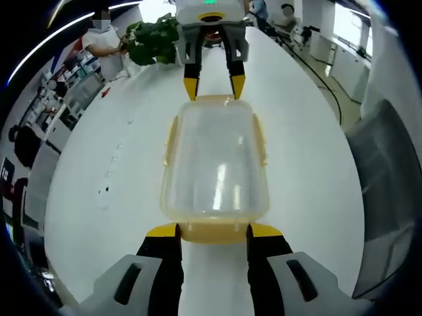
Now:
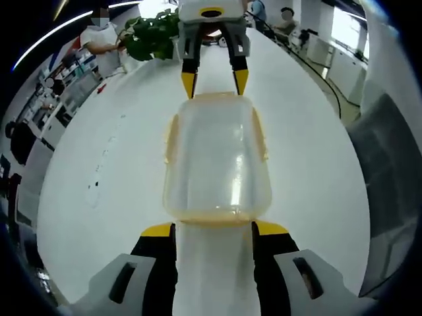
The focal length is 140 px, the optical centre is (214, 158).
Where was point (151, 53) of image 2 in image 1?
[154, 57]
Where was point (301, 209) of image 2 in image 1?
[297, 213]
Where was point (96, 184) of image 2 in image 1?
[106, 189]
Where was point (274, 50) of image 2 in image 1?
[275, 49]
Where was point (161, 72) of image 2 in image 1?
[165, 76]
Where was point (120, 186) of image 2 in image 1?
[130, 191]
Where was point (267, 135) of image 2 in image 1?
[267, 142]
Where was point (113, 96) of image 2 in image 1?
[117, 100]
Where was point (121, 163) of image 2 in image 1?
[130, 169]
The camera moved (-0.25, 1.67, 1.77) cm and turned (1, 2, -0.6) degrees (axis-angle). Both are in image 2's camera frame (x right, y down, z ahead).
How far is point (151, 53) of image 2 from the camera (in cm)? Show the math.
Same point in image 1: (154, 57)
Lens distortion: too large to triangulate
Depth by eye: about 42.0 cm
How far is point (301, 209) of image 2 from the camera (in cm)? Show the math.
Same point in image 1: (297, 213)
Lens distortion: too large to triangulate
Depth by eye: about 16.6 cm
